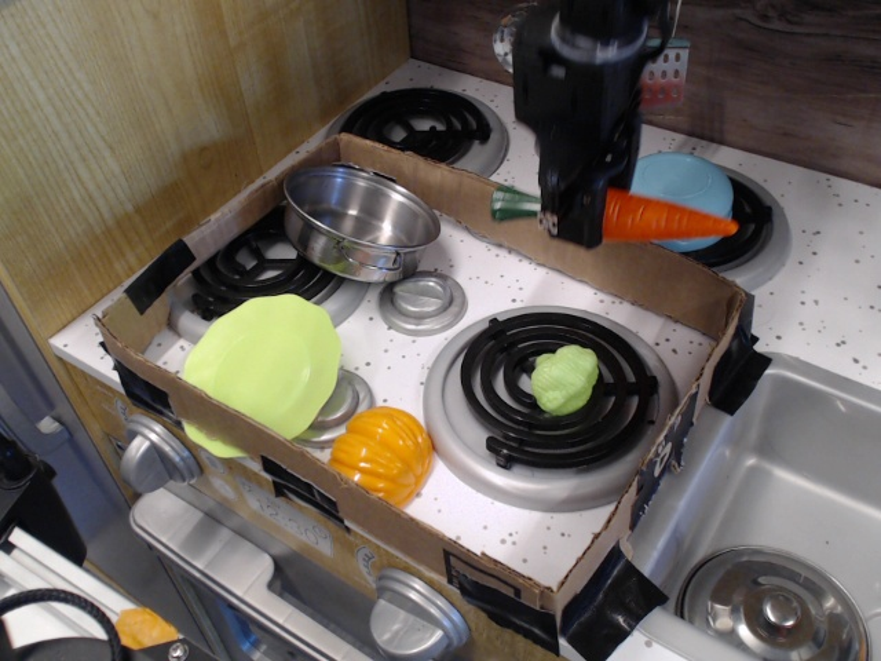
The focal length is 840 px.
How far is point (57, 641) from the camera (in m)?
0.274
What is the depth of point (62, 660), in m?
0.269
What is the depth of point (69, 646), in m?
0.273
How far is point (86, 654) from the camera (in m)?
0.270
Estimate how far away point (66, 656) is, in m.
0.270
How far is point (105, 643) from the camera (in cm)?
27.2
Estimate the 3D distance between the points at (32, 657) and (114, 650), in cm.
2.7
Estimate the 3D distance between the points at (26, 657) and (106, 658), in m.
0.027
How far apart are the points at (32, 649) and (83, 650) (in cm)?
1.7
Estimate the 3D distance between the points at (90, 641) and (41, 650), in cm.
1.5
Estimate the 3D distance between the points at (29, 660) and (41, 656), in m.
0.004
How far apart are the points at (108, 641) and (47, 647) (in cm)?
2.0
